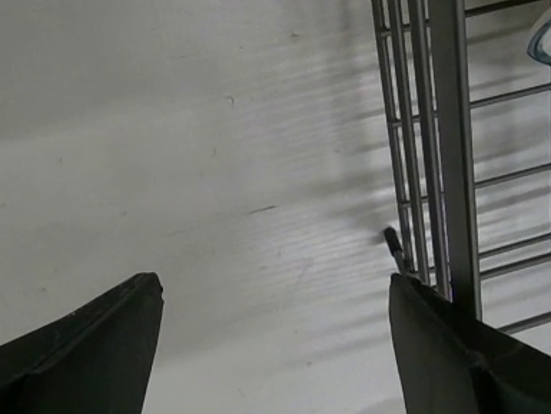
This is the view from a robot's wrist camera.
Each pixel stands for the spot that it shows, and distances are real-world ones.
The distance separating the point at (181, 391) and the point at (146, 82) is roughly 5.2 inches.
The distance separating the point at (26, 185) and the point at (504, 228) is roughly 7.6 inches.
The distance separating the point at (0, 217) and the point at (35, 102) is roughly 1.7 inches.
